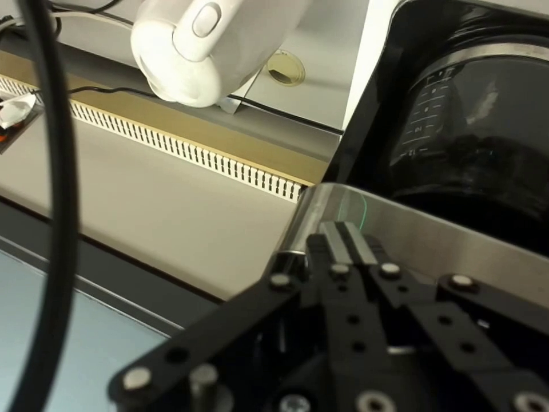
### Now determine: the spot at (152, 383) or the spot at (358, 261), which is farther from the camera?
spot at (358, 261)

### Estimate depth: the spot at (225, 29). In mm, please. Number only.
366

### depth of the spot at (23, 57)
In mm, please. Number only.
793

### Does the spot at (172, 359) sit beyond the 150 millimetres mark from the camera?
No

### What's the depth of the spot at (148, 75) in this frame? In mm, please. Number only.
450

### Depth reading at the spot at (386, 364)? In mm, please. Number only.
85

